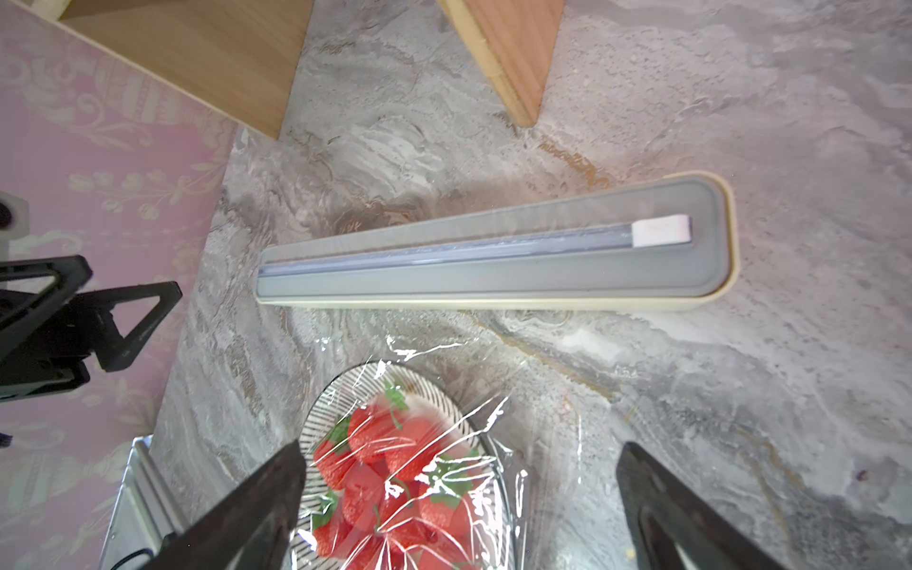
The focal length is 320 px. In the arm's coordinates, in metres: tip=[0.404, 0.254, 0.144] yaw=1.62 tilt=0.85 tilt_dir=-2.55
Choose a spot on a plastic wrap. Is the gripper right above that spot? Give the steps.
Plastic wrap: pixel (416, 497)
Where the gripper would land: (562, 409)
Error right in the image: about -0.085 m
Error up in the image: about -0.051 m
Image right, in the arm's axes = (cos(yaw), sin(yaw)) = (cos(1.62), sin(1.62)) = (-0.049, 0.999)
Image up, in the arm's axes = (-sin(yaw), cos(yaw)) = (-0.999, -0.049)
Move = error right * image right + error up * image up = -0.085 * (-0.049, 0.999) + (-0.051) * (-0.999, -0.049) = (0.055, -0.082) m
Target = tip + move = (0.404, 0.254) + (0.055, -0.082) = (0.459, 0.172) m
Length of the move = sqrt(0.055^2 + (-0.082)^2) = 0.099 m
Lined up (within 0.02 m)? 0.099 >= 0.02, so no
